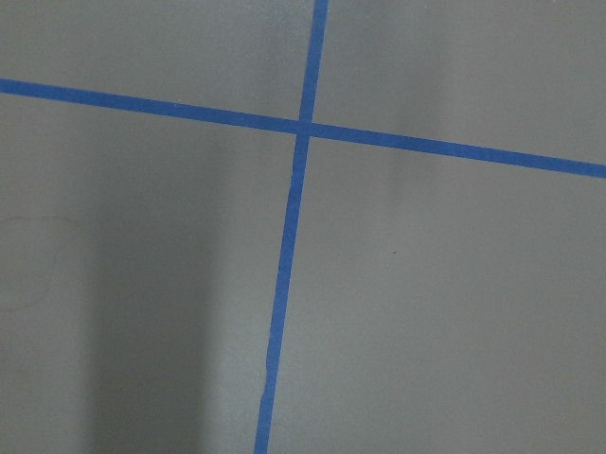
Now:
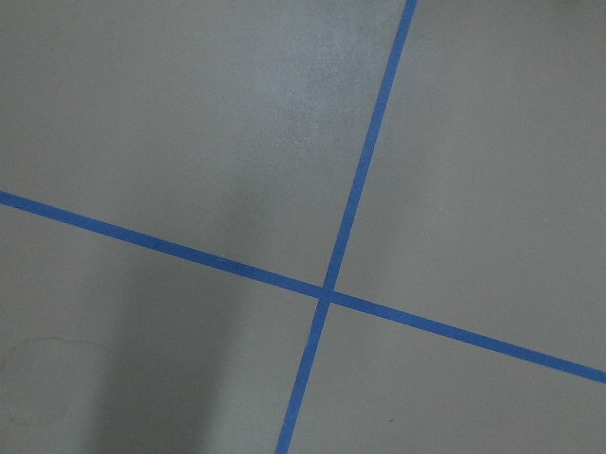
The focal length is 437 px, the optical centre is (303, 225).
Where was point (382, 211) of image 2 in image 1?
[355, 20]
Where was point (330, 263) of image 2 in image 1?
[304, 91]
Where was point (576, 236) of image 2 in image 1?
[589, 17]
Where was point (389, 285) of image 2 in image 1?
[374, 106]
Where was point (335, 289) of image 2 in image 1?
[313, 121]
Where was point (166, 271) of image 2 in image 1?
[120, 128]
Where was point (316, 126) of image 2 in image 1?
out of view
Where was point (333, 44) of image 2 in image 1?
out of view
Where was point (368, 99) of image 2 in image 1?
out of view
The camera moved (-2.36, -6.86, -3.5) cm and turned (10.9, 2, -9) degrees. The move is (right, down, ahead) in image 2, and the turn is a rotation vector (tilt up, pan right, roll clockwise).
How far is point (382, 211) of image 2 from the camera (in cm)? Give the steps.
Match in image 1: (355, 20)
Lens distortion: small
With the camera's turn undone = (355, 20) rotated by (-10.9, -2, 9) degrees = (360, 123)
Parallax in y = 123 - 211 = -88 px
Pixels from centre = 123 - 225 = -102 px
Depth = (focal length * move down - pixels from centre * move ahead) / parallax = (437 * (-6.86) - (-102) * (-3.5)) / (-88) = (-2997.82 - 357) / (-88) = -3354.82 / (-88) = 38.1 cm
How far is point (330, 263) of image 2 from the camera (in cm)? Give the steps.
Match in image 1: (304, 91)
Lens distortion: small
With the camera's turn undone = (304, 91) rotated by (-10.9, -2, 9) degrees = (303, 178)
Parallax in y = 178 - 263 = -85 px
Pixels from centre = 178 - 225 = -47 px
Depth = (focal length * move down - pixels from centre * move ahead) / parallax = (437 * (-6.86) - (-47) * (-3.5)) / (-85) = (-2997.82 - 164.5) / (-85) = -3162.32 / (-85) = 37.2 cm
